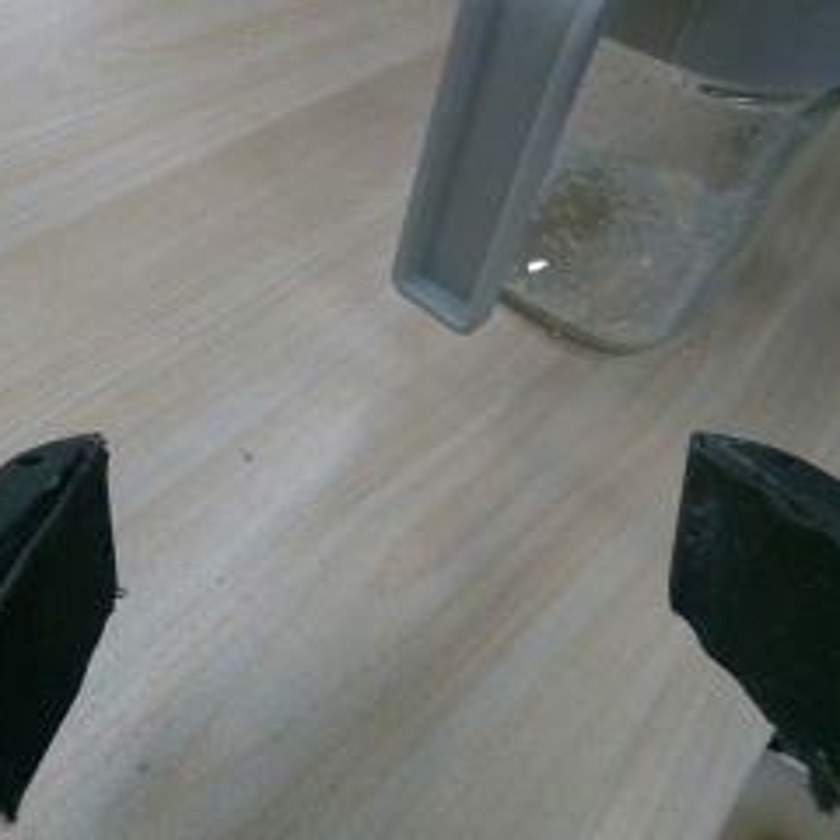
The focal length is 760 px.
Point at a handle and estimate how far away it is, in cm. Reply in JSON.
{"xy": [526, 43], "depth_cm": 11.6}
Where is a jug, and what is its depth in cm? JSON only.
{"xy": [596, 183], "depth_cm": 15.3}
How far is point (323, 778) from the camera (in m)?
0.121
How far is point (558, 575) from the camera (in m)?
0.147
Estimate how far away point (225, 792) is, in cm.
11.8
